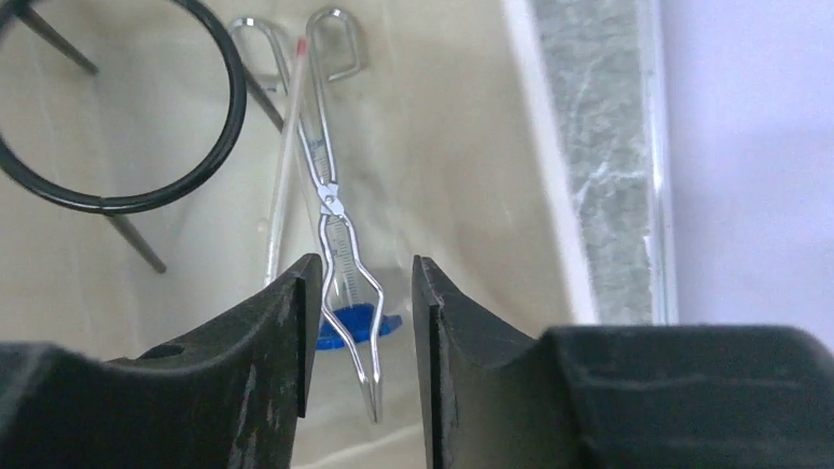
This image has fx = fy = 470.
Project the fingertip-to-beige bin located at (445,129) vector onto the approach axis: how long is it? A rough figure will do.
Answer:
97 mm
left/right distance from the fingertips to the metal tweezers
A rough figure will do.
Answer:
left: 32 mm
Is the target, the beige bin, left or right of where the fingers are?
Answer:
right
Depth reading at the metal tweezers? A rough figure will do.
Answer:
291 mm
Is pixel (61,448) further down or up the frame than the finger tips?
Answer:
down
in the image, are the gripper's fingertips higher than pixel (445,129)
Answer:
no
